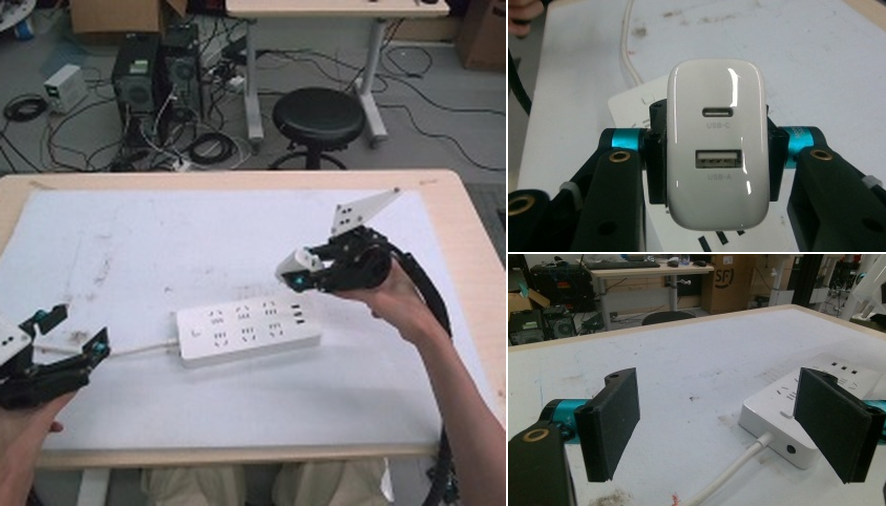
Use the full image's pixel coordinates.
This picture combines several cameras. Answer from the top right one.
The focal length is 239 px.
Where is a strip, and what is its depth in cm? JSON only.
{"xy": [630, 112], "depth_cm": 25.5}
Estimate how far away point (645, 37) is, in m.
0.389
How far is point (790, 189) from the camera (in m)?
0.218
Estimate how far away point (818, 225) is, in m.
0.061
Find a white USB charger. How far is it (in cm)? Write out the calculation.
Location: (716, 144)
Opposite edges: (718, 59), (718, 229)
Apparent size = 229 - 59 = 170 px
Real size ≈ 6.0 cm
Distance = focal length · real size / apparent size = 239 · 6.0 / 170 = 8.4 cm
